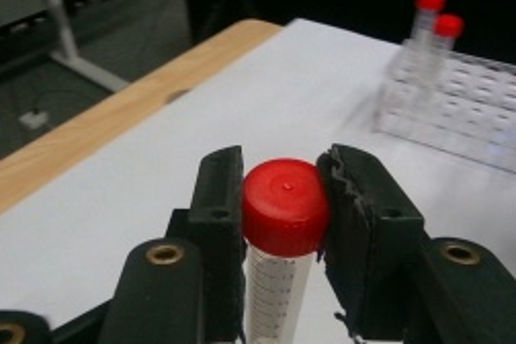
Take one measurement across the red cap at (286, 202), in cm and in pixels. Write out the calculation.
Physical span ≈ 2.1 cm
Opposite edges: (286, 160), (286, 256)
Span in pixels = 256 - 160 = 96 px
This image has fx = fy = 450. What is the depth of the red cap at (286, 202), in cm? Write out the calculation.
Depth = focal length * physical span / span in pixels = 450 * 2.1 / 96 = 9.8 cm
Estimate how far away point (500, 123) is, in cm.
39.3
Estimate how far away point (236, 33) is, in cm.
69.2
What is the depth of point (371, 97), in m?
0.519
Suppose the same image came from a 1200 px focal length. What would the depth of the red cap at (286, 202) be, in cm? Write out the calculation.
Depth = focal length * physical span / span in pixels = 1200 * 2.1 / 96 = 26.2 cm
